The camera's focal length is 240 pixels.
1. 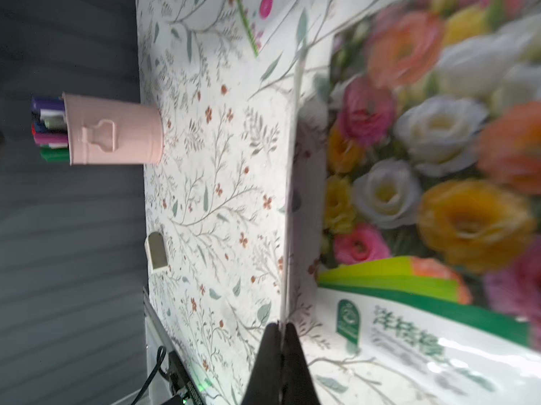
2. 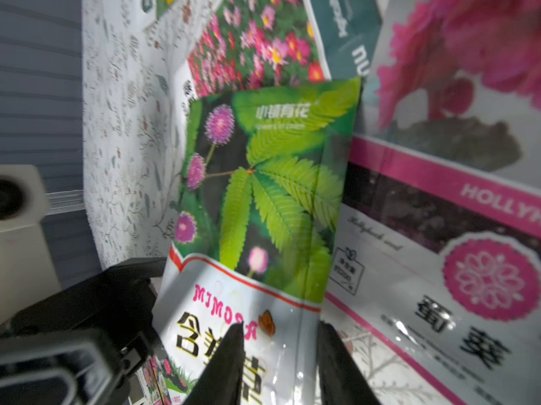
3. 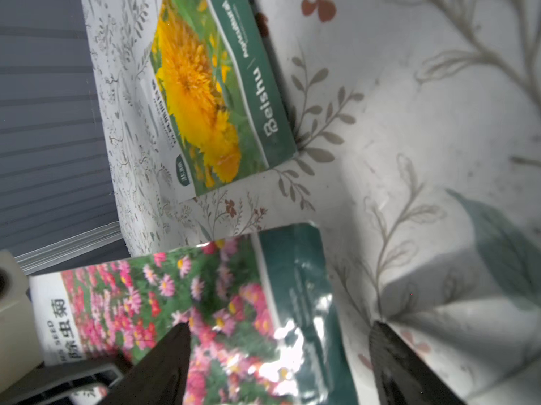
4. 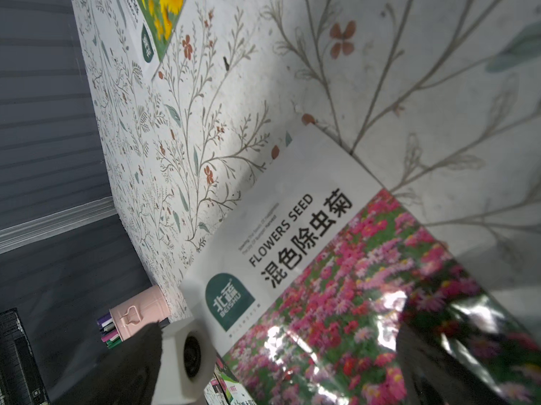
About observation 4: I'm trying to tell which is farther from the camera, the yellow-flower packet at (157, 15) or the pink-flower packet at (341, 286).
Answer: the yellow-flower packet
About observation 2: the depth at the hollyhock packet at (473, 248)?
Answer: 7.4 centimetres
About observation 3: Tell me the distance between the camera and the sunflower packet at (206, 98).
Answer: 15.2 centimetres
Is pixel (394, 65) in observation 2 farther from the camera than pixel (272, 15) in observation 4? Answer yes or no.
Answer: no
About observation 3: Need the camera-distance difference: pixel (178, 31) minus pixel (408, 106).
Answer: 8.1 centimetres
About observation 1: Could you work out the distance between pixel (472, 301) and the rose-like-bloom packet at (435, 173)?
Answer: 5.5 centimetres
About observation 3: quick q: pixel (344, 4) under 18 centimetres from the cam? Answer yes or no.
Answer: yes
